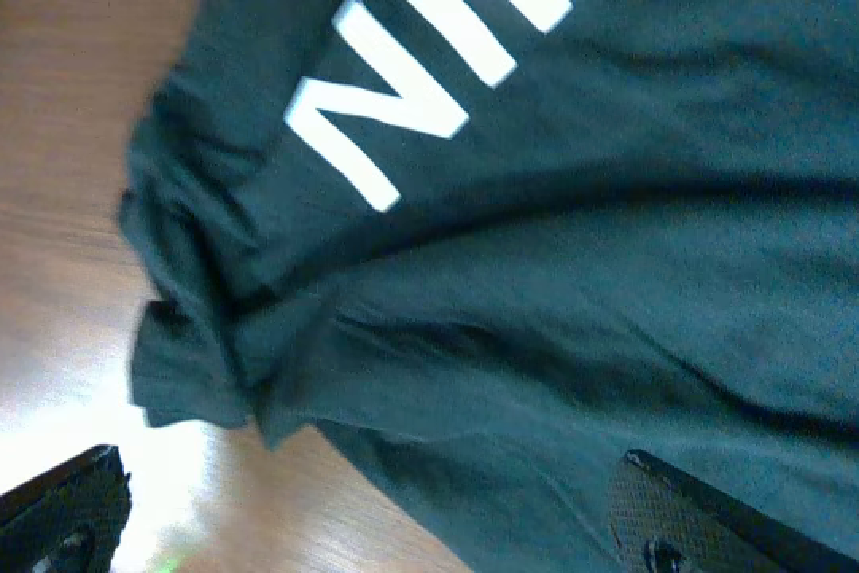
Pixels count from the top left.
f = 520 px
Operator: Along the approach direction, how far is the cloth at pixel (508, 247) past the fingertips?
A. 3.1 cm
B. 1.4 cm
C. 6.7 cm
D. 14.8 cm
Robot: D
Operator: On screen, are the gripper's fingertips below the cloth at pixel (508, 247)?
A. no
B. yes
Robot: B
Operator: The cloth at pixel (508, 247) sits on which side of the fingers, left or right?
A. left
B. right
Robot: B
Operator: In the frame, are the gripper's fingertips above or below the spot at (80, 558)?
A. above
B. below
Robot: A
